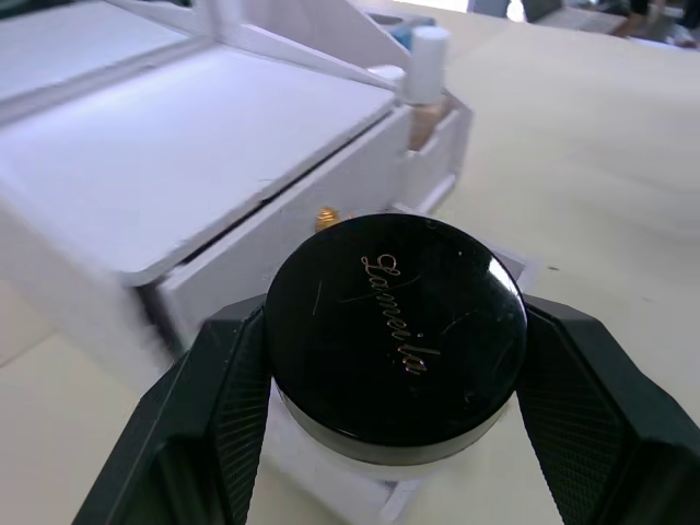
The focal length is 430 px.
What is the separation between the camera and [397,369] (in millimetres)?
72

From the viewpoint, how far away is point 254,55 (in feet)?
0.78

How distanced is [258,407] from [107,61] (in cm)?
20.6

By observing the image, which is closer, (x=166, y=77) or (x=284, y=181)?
(x=284, y=181)

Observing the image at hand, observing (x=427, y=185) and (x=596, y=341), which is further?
(x=427, y=185)

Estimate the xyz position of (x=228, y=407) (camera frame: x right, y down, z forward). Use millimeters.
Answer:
(-17, 21, 62)

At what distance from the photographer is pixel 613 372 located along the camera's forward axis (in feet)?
0.20

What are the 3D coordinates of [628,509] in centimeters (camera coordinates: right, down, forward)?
(3.8, 3.4, 5.8)

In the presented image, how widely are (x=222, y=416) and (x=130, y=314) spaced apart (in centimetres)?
7.6

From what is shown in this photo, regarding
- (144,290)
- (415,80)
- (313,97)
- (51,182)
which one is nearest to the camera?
(144,290)

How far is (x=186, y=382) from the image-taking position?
64 mm

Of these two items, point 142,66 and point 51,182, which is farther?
point 142,66

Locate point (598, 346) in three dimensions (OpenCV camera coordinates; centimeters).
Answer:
(4.0, 1.4, 6.8)

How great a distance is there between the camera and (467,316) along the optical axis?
0.08 m

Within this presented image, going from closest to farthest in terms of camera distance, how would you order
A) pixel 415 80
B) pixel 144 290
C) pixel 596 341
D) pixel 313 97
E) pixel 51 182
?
pixel 596 341
pixel 144 290
pixel 51 182
pixel 313 97
pixel 415 80

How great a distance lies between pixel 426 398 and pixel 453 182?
0.29 m

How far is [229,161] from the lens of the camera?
16.5cm

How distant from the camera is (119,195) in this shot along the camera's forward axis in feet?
0.49

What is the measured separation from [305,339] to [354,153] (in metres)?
0.13

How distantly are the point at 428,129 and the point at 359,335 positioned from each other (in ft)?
0.82

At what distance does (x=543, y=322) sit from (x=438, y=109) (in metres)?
0.25

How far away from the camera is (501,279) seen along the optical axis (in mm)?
83

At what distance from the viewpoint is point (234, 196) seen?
0.15 m
